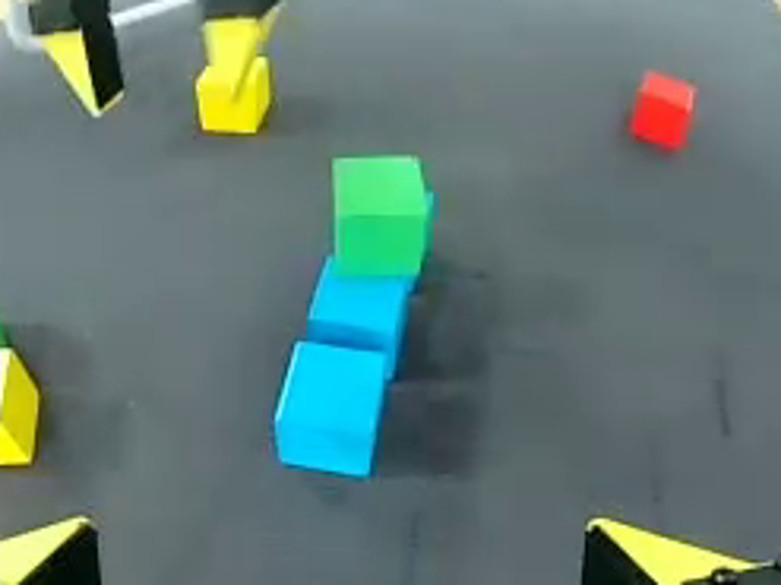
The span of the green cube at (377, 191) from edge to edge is 1.2 inches.
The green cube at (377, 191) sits 8.6 inches from the camera.
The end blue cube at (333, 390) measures 1.2 inches across.
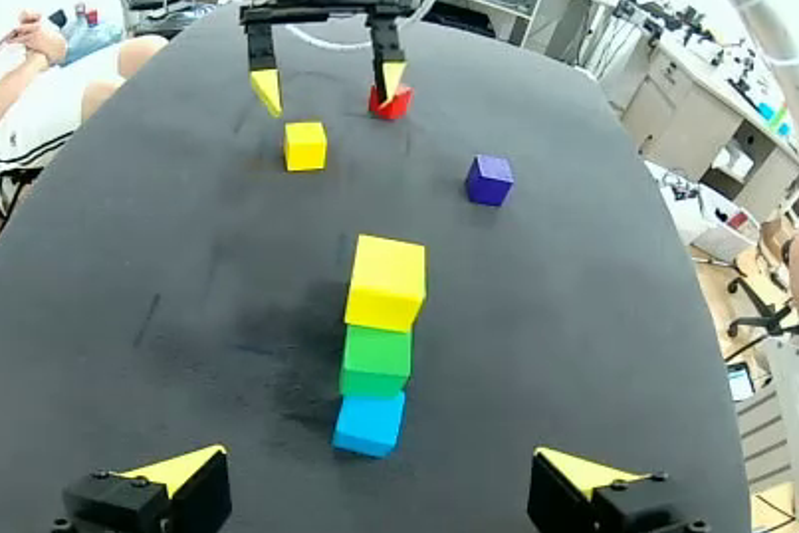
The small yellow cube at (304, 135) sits 12.4 inches from the camera.
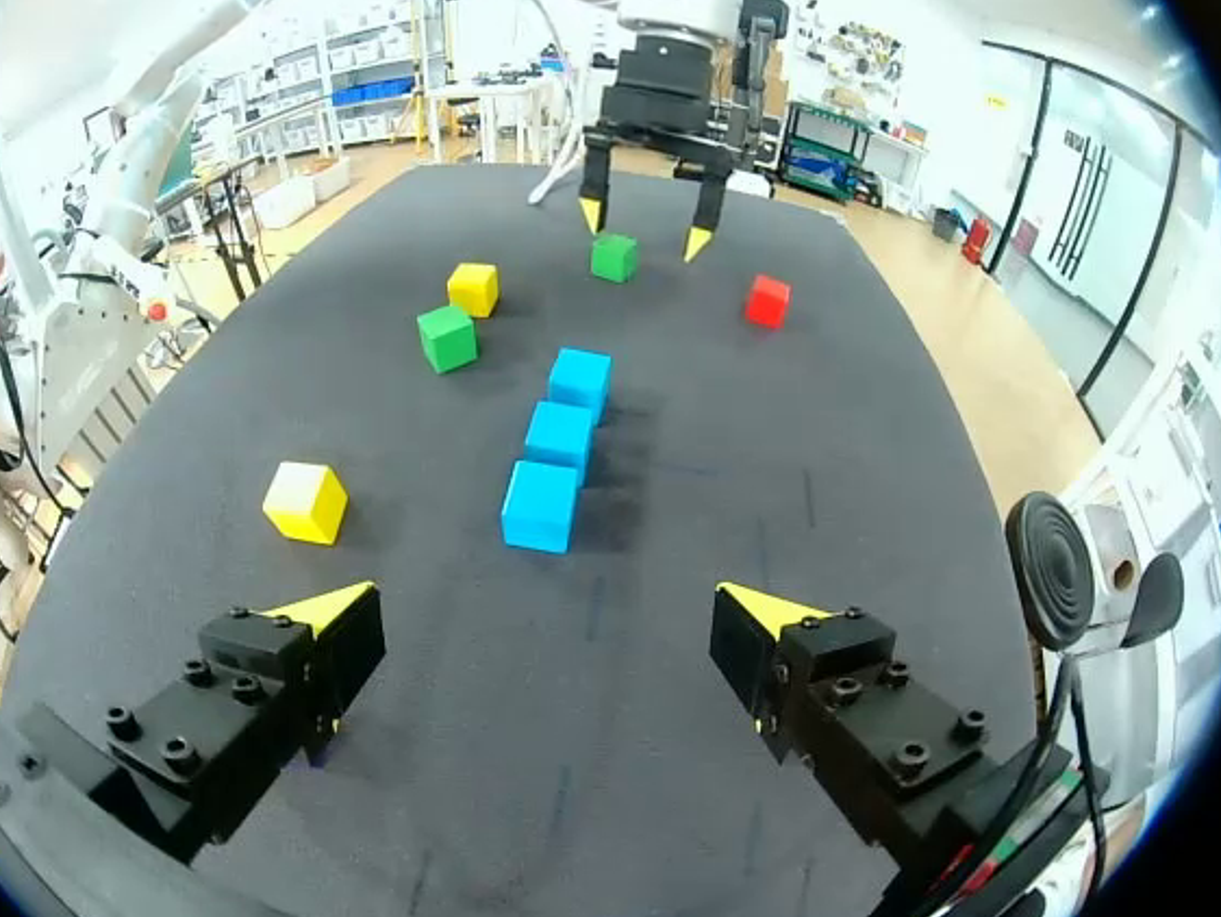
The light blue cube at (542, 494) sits 7.9 inches from the camera.
